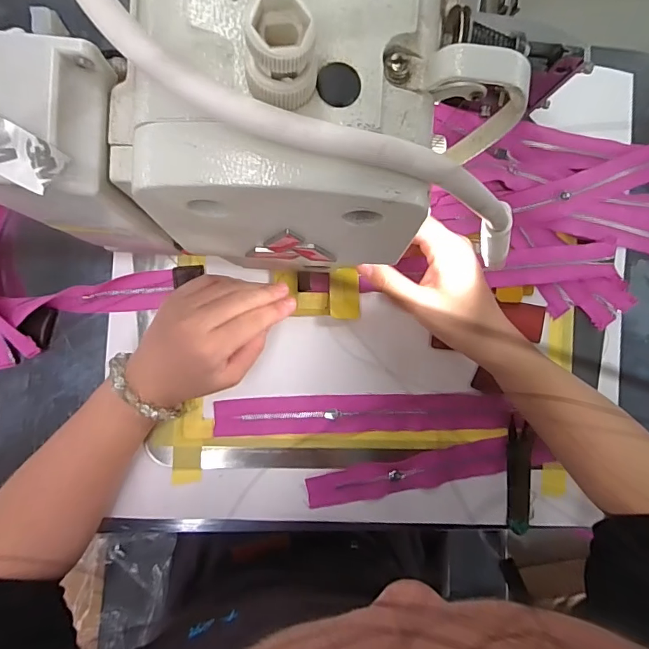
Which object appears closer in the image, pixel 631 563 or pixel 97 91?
pixel 97 91

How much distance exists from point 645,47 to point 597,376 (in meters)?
0.333

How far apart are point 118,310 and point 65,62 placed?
0.262 metres

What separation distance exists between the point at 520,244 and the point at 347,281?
0.159 metres

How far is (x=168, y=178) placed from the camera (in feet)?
0.434

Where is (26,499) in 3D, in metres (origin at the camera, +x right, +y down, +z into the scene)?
(-0.217, 0.128, 0.321)

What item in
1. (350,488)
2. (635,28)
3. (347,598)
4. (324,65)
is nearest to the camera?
(324,65)

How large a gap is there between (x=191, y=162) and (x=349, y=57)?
0.187 feet

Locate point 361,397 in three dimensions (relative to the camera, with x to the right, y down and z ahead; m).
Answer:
(0.033, 0.065, 0.387)

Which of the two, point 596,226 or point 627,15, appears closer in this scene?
point 596,226

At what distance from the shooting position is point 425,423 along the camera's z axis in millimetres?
391

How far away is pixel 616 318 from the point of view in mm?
400

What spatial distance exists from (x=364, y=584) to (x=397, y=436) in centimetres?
25.8

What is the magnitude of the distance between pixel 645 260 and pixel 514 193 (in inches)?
6.47

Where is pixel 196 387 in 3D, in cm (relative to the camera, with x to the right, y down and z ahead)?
(-9.2, 4.6, 31.6)

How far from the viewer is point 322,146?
0.379 ft

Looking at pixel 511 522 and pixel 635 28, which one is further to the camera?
pixel 635 28

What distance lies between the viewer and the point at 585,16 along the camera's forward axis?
446mm

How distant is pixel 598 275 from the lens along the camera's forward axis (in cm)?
39.2

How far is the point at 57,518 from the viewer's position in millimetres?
327

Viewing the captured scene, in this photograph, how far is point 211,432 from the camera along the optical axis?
374mm

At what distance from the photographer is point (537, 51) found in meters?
0.301

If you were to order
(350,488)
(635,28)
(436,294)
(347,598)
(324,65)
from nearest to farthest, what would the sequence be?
(324,65), (436,294), (350,488), (635,28), (347,598)
